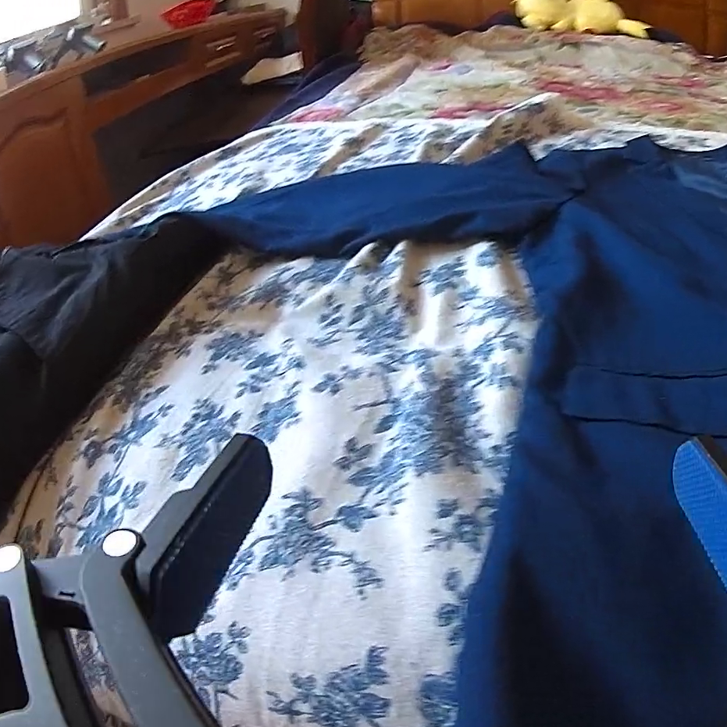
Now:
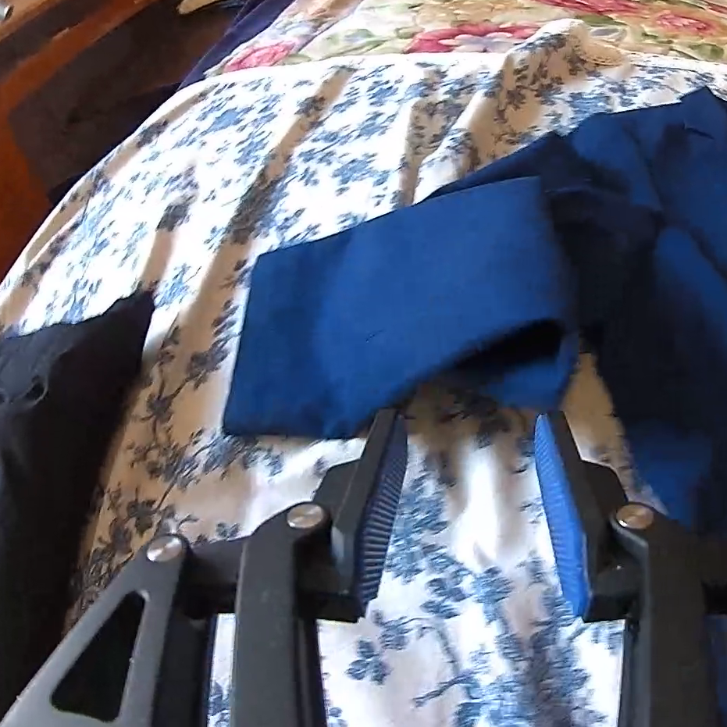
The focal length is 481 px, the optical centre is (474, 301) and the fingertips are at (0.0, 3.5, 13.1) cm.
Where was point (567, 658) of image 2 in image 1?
[469, 396]
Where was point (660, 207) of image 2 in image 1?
[582, 188]
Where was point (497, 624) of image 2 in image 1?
[422, 368]
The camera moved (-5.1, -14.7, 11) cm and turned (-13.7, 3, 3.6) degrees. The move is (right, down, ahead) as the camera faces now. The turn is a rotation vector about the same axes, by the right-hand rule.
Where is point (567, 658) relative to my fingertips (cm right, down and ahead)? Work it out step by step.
Match in image 1: (469, 396)
Lens distortion: too large to triangulate
Depth ≈ 14.3 cm
Right of the camera ≈ 3.5 cm
Down from the camera ≈ 13.6 cm
From the fingertips = (right, down, depth) - fingertips = (3.5, 13.6, 14.3) - (0.0, 3.5, 13.1) = (3.5, 10.1, 1.2) cm
Is that point where the fingertips would close? no
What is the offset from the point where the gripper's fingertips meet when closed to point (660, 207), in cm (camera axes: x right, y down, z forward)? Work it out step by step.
Match in image 1: (582, 188)
Lens distortion: small
With the camera's turn undone = (582, 188) rotated by (13.7, -3, -3.6) degrees = (553, 52)
Parallax in y = 52 - 207 = -155 px
Pixels from centre = 52 - 301 = -249 px
Depth = (focal length * move down - pixels from centre * move ahead) / parallax = (481 * (-14.7) - (-249) * 11) / (-155) = (-7070.7 - (-2739)) / (-155) = -4331.7 / (-155) = 27.9 cm
Right of the camera ≈ 11.5 cm
Down from the camera ≈ -5.9 cm
From the fingertips = (right, down, depth) - fingertips = (11.5, -5.9, 27.9) - (0.0, 3.5, 13.1) = (11.5, -9.4, 14.8) cm
Is that point where the fingertips would close? no
